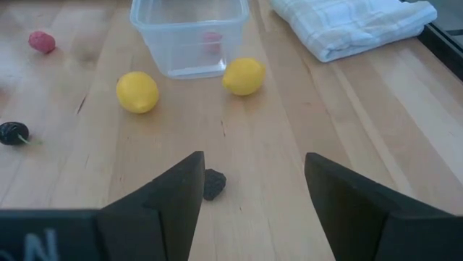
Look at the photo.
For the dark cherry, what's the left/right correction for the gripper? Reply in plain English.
About 9.1 inches to the left.

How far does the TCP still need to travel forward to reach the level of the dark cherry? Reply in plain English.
Approximately 4.8 inches.

